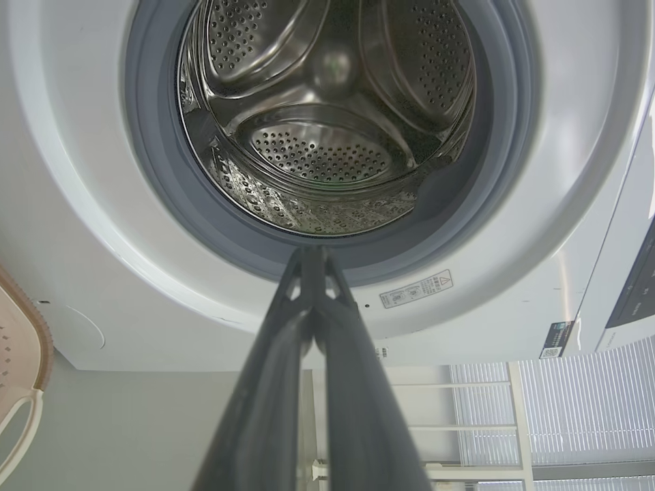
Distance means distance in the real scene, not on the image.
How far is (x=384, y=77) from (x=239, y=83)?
0.274m

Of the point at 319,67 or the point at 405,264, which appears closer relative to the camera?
the point at 405,264

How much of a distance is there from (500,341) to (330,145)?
0.478 metres

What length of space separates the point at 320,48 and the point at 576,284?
0.526 m

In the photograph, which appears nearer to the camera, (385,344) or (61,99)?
(61,99)

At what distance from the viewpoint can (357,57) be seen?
58.1 centimetres

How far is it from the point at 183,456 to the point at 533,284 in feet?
2.818

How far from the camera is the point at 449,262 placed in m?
0.357

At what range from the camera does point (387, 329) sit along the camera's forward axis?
16.13 inches

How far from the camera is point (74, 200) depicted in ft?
1.055

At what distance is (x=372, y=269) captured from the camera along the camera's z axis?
367 mm

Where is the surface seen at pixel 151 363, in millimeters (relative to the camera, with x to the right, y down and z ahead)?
(-258, 172, 481)

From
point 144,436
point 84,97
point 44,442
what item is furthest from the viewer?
point 144,436

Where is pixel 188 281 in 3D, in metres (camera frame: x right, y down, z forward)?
(-0.167, 0.043, 0.398)

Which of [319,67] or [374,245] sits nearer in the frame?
[374,245]

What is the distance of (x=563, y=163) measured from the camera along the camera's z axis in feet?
0.930

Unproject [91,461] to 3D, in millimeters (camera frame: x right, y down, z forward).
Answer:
(-404, 371, 551)

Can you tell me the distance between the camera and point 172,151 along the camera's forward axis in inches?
12.96

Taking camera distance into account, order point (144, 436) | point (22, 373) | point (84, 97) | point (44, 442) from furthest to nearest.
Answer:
1. point (144, 436)
2. point (44, 442)
3. point (22, 373)
4. point (84, 97)

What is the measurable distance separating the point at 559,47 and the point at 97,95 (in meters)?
0.372

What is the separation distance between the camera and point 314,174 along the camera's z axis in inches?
28.84

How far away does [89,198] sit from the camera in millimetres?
332

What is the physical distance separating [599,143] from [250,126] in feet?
1.900
